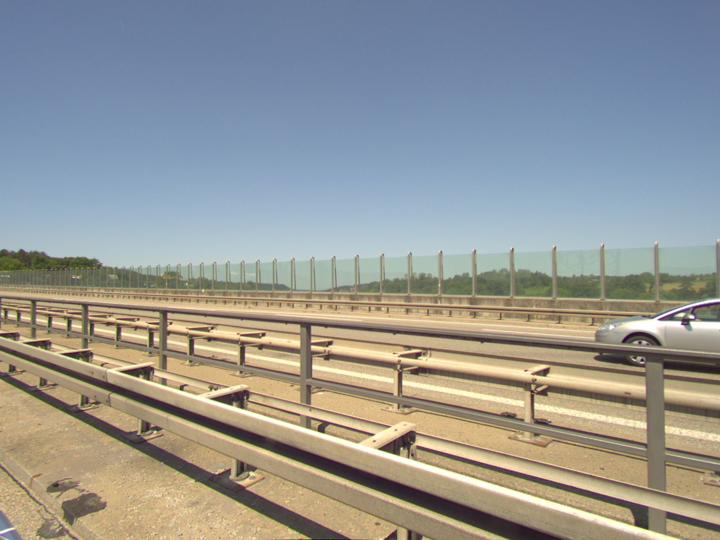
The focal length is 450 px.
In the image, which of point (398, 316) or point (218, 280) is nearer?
point (398, 316)

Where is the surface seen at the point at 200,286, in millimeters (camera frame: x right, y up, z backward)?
(-14506, -1483, -39946)

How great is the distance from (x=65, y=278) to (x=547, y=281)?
63.3 m

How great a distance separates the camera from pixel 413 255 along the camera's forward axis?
27.0 m

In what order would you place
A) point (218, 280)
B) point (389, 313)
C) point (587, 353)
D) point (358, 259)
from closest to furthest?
point (587, 353) < point (389, 313) < point (358, 259) < point (218, 280)

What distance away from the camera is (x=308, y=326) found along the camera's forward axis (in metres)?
17.7

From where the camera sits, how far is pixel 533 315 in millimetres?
21524

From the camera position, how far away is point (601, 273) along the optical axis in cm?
2121

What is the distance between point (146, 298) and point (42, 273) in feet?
120

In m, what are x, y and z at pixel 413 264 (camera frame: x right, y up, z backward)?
(3.17, 0.33, -27.08)

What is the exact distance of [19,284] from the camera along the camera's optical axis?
73727mm

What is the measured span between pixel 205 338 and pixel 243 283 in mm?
30267

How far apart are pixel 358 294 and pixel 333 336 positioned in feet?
50.6

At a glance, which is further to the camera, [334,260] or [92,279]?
[92,279]

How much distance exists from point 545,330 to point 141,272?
4227 centimetres

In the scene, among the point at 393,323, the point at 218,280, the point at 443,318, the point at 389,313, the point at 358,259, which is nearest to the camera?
the point at 393,323

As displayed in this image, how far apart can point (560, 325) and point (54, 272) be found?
68.3 metres

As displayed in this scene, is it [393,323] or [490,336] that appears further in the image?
[393,323]

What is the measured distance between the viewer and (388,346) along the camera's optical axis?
455 inches

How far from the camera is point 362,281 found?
2950 centimetres

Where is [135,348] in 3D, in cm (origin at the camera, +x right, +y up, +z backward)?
(-470, -159, -906)

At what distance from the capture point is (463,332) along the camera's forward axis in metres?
16.7

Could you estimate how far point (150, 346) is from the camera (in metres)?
9.47
